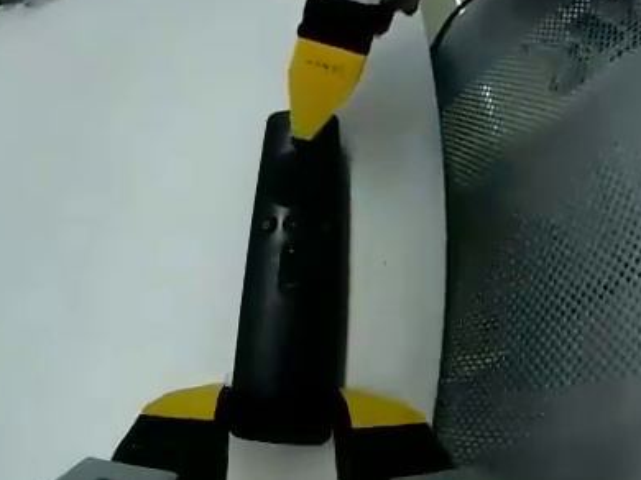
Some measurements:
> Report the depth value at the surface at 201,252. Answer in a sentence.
The estimated depth of the surface at 201,252 from the camera is 14.6 centimeters.
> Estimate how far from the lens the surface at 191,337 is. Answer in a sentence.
In camera coordinates, the surface at 191,337 has a depth of 13.1 centimeters.
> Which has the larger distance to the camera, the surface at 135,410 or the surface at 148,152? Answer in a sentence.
Between the surface at 135,410 and the surface at 148,152, the greater distance from the camera belongs to the surface at 148,152.
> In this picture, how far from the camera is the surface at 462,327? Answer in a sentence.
The surface at 462,327 is at a depth of 14.2 centimeters.
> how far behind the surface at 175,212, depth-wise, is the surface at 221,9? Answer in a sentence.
Compared with the surface at 175,212, the surface at 221,9 is farther from the lens by 7.9 centimeters.
